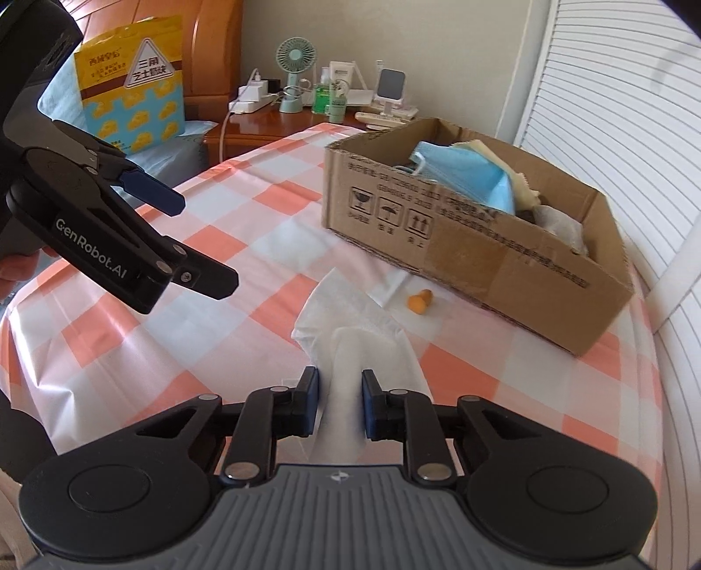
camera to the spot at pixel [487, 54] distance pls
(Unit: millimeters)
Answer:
I'd say 692mm.
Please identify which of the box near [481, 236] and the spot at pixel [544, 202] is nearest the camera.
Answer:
That would be the box near [481, 236].
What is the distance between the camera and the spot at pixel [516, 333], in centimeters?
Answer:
Roughly 22.4cm from the viewpoint.
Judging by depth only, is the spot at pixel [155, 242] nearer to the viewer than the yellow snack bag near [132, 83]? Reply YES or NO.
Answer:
YES
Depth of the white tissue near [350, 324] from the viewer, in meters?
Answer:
Close to 0.163m.
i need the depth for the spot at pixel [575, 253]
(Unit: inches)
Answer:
Approximately 6.5in.
